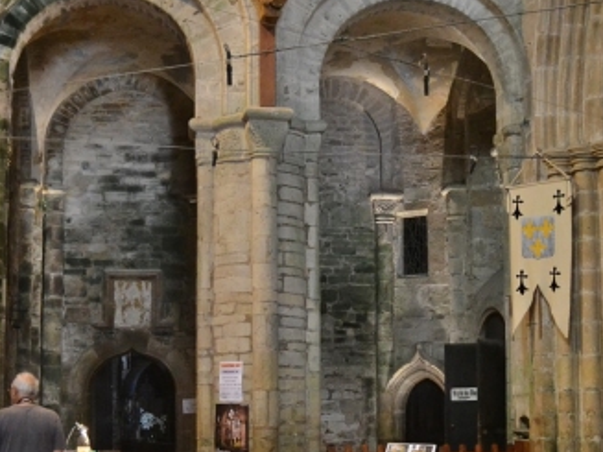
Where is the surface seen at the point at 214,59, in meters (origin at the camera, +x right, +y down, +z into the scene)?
(-1.08, -2.05, 13.90)

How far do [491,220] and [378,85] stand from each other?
9.76ft

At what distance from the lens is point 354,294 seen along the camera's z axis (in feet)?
63.0

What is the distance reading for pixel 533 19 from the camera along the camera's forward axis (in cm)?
1373

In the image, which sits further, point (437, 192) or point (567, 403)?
point (437, 192)

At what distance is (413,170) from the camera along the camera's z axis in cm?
1954

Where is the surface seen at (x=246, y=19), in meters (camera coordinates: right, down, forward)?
(-0.67, -2.48, 13.56)

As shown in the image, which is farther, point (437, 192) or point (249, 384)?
point (437, 192)

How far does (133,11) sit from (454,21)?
164 inches

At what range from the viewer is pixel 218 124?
13.5 meters

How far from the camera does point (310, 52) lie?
45.8 ft

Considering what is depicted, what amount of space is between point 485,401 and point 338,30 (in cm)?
531

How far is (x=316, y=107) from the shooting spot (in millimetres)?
13871

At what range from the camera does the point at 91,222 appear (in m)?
18.3

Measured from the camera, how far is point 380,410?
1876 centimetres

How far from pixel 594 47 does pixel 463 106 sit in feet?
19.3

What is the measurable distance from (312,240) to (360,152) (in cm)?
629

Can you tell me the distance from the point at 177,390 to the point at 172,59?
17.1 feet

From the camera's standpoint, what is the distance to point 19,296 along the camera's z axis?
1673 centimetres

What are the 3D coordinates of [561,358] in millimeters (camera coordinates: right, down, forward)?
(2839, 1459, 12416)

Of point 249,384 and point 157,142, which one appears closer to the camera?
point 249,384
